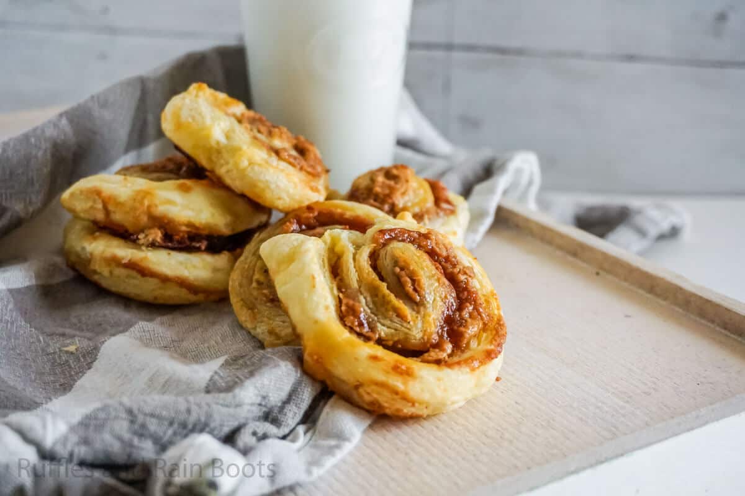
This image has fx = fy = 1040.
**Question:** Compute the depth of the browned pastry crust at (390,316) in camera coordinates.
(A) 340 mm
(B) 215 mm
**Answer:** (A) 340 mm

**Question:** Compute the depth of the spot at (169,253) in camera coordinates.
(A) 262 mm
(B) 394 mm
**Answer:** (B) 394 mm

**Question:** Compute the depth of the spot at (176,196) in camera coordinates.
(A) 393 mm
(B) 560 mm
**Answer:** (A) 393 mm

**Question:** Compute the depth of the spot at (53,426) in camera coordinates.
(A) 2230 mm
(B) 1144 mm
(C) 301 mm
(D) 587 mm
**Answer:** (C) 301 mm

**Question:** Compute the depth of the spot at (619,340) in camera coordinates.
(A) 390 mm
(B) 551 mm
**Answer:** (A) 390 mm

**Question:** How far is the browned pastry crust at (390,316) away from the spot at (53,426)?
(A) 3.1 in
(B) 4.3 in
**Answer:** (B) 4.3 in

